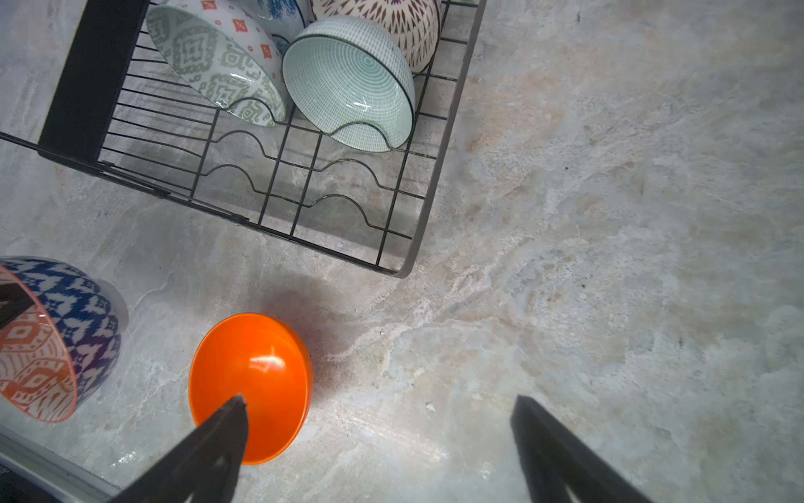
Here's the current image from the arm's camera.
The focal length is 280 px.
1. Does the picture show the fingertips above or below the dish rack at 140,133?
Below.
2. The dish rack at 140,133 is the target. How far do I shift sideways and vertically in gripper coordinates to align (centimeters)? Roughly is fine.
left by 30 / up by 5
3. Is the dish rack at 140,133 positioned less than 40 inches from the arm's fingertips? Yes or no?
Yes.
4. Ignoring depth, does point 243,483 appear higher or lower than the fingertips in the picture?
Lower.
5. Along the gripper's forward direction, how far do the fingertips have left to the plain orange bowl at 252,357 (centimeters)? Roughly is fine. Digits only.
14
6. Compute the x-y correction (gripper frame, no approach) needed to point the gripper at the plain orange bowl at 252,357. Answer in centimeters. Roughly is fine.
left by 12 / down by 12
